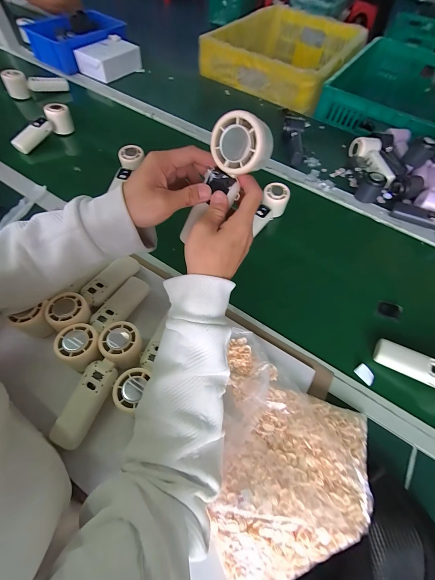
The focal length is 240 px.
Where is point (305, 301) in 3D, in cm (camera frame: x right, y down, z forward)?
(19.0, 2.6, 52.8)

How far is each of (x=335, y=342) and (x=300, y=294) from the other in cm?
11.9

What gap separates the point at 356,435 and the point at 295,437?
3.31 inches

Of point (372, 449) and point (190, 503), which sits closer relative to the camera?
point (190, 503)

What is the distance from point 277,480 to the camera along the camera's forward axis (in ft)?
0.97

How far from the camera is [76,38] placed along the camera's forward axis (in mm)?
789

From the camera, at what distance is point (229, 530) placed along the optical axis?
0.28 metres

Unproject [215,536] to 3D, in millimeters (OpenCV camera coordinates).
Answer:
(-2, 285, 282)

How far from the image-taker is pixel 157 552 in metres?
0.17

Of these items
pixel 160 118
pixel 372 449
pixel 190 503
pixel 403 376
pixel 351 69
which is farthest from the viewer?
pixel 351 69

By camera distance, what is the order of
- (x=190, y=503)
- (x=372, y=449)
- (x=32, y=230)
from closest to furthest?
(x=190, y=503) < (x=32, y=230) < (x=372, y=449)

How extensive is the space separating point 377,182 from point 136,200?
567 mm

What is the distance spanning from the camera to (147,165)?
0.26 meters

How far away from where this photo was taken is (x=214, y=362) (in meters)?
0.25

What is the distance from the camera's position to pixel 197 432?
241 millimetres

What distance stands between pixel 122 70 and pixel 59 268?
91.6 cm

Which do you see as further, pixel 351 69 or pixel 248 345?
pixel 351 69

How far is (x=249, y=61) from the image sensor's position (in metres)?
0.87

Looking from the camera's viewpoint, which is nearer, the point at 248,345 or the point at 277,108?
the point at 248,345

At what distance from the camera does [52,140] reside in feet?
2.24

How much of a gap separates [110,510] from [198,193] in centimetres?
30.6

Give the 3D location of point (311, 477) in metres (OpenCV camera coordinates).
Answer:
(0.116, 0.230, 0.300)

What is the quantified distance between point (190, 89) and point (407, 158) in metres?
0.72
